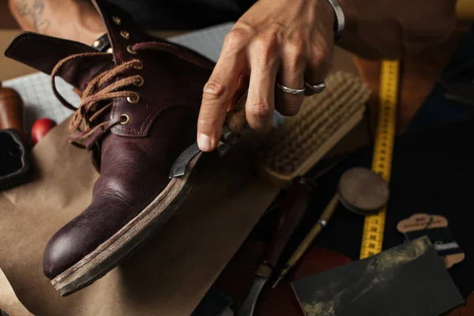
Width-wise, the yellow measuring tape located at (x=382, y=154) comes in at 0.8 inches.
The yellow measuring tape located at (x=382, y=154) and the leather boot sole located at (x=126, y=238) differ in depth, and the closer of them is the leather boot sole.
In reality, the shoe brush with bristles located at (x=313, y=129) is 2.3 inches wide.
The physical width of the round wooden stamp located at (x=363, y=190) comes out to 2.4 inches.
